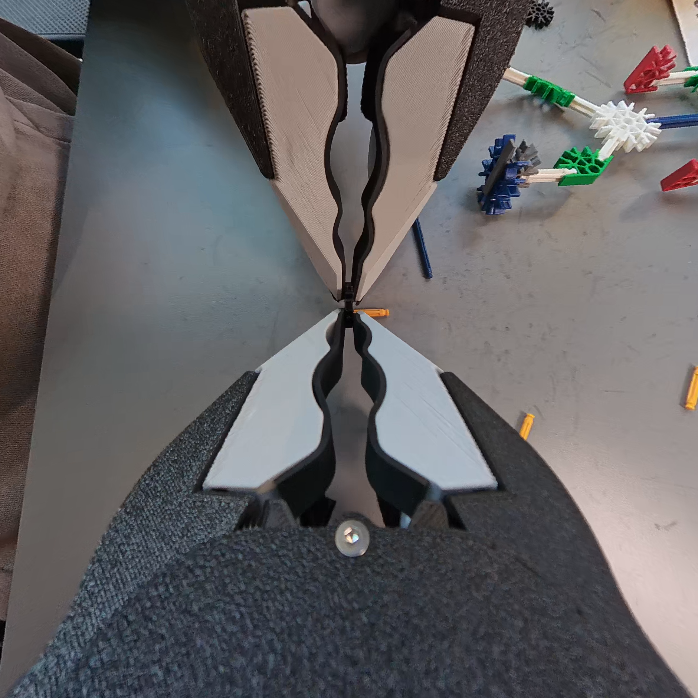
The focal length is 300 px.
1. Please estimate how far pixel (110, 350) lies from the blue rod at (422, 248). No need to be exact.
around 7 inches
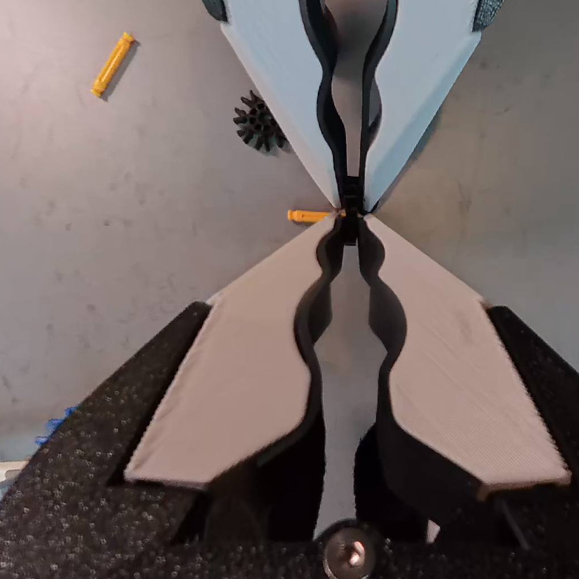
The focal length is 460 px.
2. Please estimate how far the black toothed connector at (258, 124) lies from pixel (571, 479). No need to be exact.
around 6 inches
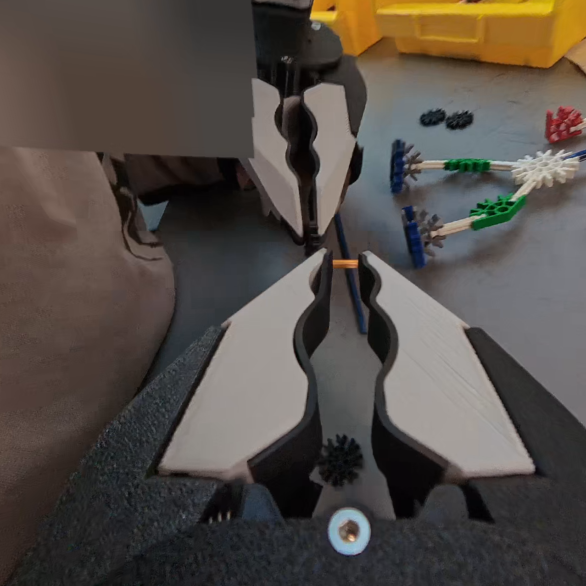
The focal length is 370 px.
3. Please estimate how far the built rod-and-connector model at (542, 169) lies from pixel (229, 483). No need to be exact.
around 10 inches
